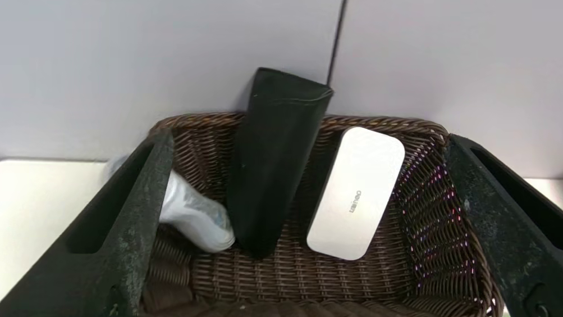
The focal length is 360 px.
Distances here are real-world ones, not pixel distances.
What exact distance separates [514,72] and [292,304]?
286 millimetres

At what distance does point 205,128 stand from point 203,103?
0.024 m

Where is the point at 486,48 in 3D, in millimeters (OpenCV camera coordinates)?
(167, -90, 291)

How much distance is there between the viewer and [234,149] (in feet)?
1.115

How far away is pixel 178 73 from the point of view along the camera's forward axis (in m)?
0.318

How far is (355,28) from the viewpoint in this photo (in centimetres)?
27.9

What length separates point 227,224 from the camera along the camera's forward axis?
350mm

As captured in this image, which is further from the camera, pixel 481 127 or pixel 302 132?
pixel 481 127

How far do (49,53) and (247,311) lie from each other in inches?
10.73

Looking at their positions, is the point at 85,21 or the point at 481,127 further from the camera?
the point at 481,127

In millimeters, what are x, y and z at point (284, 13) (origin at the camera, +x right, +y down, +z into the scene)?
(2, -108, 268)

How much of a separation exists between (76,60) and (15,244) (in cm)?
22.3

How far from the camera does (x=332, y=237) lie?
349 millimetres

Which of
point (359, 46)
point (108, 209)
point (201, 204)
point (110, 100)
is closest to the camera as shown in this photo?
point (108, 209)

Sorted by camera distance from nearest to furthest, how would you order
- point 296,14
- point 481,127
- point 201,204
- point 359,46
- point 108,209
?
point 108,209 → point 296,14 → point 359,46 → point 201,204 → point 481,127

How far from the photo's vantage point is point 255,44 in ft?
0.958

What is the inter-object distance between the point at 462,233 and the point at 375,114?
0.136m

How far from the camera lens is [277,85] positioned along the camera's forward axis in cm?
29.8

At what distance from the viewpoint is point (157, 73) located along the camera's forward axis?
1.049ft

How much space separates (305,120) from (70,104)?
0.788ft

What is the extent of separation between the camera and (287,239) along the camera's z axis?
39.1 centimetres

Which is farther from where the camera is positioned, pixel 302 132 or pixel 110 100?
pixel 110 100

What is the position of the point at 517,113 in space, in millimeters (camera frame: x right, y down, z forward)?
(234, -44, 356)
